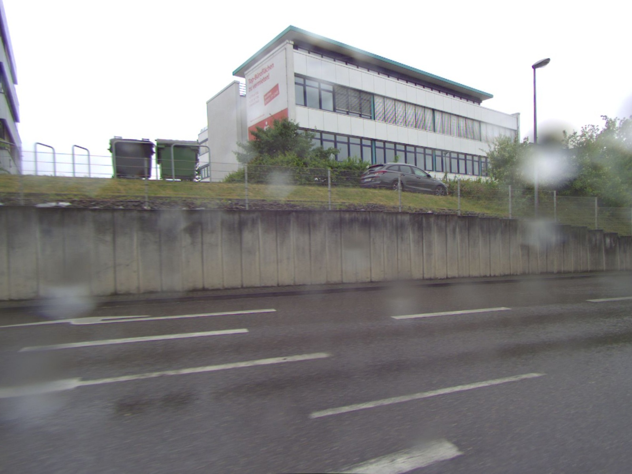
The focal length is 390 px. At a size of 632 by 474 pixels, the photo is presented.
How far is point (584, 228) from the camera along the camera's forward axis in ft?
52.8

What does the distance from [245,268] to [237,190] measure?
290 centimetres

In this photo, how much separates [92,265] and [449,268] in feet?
34.8

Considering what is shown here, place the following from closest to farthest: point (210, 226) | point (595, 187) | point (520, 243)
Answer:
point (210, 226), point (520, 243), point (595, 187)

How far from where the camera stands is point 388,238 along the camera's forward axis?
486 inches

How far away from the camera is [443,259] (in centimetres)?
1317

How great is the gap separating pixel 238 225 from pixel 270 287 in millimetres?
1841

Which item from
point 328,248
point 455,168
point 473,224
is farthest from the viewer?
point 455,168

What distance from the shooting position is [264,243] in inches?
423

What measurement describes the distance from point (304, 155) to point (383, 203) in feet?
29.4

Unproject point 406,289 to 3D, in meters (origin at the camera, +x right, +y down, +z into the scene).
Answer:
(2.57, 1.43, 10.95)

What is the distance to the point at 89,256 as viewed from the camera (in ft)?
29.9

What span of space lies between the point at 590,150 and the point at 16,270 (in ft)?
84.9

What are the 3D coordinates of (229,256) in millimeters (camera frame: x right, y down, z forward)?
(-2295, 501, 10372)

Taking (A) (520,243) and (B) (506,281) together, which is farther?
(A) (520,243)

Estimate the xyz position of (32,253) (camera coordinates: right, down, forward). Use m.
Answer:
(-6.21, 0.35, 8.68)

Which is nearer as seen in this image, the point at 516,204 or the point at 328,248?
the point at 328,248

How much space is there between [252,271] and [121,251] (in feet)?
10.5

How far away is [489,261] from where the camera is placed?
46.0 ft

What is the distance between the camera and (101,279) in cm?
919

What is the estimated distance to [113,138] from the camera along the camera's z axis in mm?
11739

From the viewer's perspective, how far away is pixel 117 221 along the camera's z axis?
9366mm

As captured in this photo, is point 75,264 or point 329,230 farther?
point 329,230
